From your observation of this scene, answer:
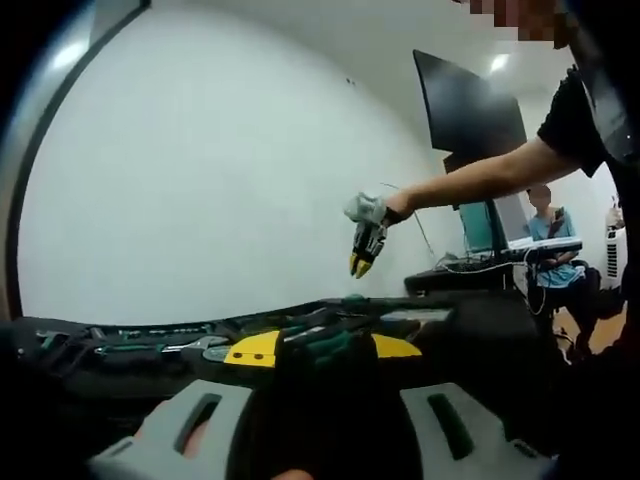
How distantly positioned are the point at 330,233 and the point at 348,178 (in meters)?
0.342

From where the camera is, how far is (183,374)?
13.2 cm

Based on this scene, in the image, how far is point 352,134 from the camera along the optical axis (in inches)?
46.30

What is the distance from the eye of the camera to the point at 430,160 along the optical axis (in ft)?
7.003

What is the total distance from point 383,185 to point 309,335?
1198mm

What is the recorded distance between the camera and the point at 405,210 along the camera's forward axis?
466 millimetres

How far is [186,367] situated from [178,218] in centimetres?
49.8

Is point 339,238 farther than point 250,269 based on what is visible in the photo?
Yes

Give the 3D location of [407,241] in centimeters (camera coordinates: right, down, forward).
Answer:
(59.0, 1.0, 143.9)

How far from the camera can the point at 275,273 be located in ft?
2.324

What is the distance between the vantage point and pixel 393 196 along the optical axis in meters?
0.478

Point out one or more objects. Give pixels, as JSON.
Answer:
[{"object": "seated person", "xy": [547, 224]}]

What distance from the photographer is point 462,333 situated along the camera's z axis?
0.609 ft

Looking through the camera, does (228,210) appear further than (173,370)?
Yes

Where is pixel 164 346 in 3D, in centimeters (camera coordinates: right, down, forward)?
(-21.0, 13.9, 19.1)

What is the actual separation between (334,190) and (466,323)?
851 mm

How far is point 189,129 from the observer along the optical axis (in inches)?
21.20

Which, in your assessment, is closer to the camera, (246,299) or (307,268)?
(246,299)
